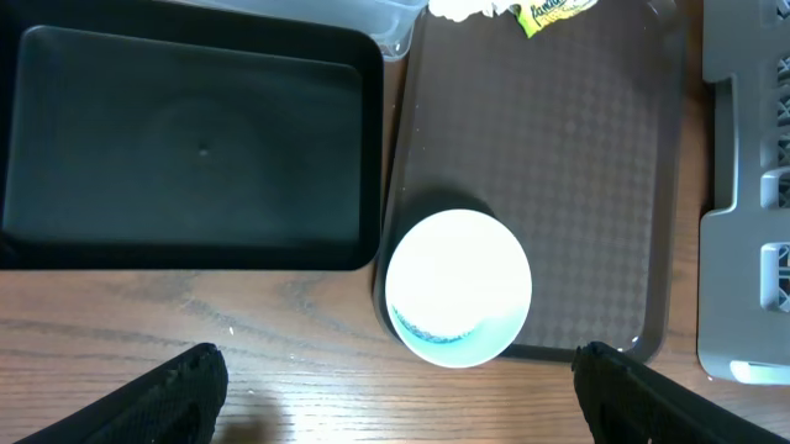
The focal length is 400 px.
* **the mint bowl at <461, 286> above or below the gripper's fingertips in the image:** above
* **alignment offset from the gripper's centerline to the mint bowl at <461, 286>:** right by 54 mm, down by 128 mm
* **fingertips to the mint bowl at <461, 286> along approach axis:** 213 mm
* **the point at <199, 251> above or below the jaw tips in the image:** above
